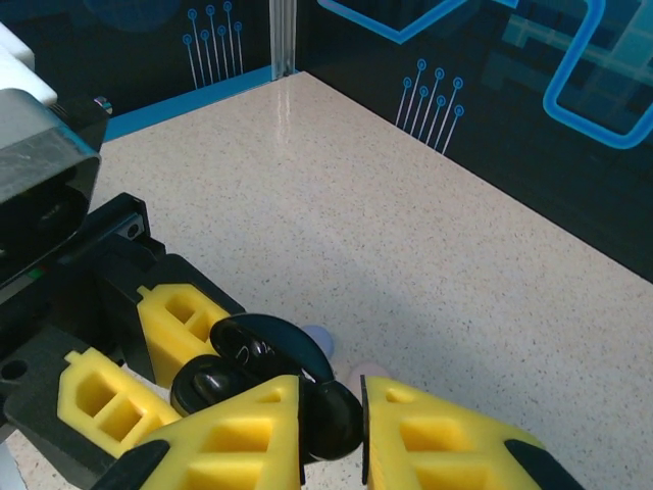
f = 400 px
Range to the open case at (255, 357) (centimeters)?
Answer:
12.9 cm
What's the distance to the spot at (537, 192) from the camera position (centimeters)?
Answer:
62.0 cm
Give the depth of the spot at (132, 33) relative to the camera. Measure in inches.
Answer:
26.1 in
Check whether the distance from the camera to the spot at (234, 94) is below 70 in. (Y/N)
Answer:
Y
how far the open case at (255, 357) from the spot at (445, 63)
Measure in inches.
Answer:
25.1 in
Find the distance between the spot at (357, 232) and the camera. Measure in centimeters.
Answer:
57.4 cm
